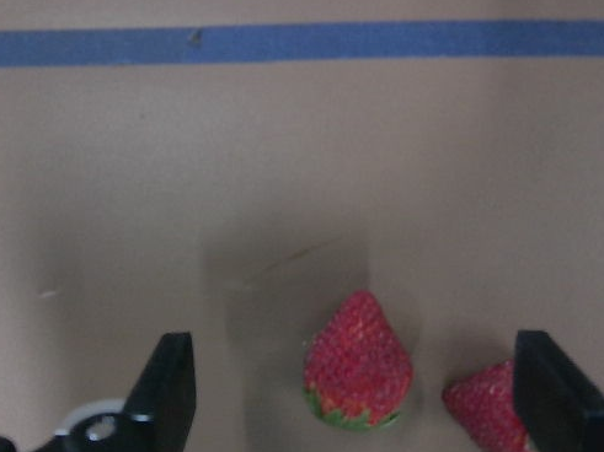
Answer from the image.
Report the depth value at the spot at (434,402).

18.4 cm

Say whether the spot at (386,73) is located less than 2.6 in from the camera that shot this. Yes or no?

no

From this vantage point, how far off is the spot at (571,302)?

17.4 cm

